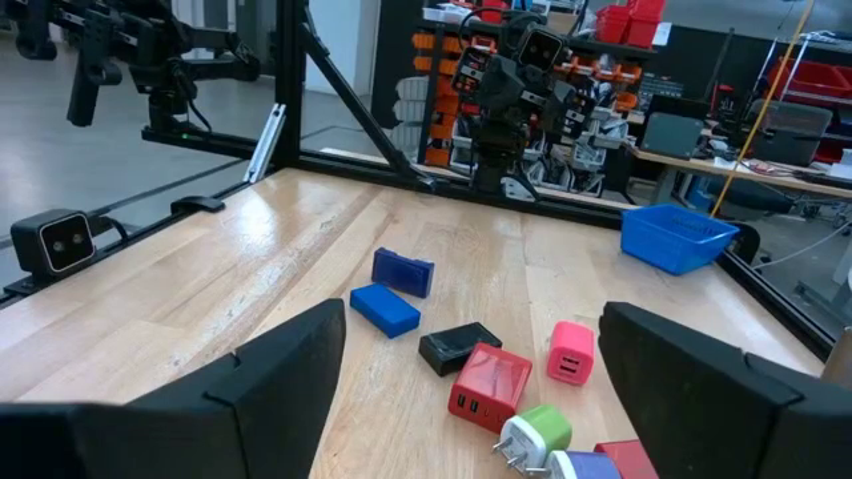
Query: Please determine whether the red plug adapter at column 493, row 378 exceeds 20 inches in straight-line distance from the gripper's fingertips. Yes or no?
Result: No
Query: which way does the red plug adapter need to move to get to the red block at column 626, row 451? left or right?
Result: Right
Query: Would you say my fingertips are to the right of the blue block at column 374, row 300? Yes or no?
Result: Yes
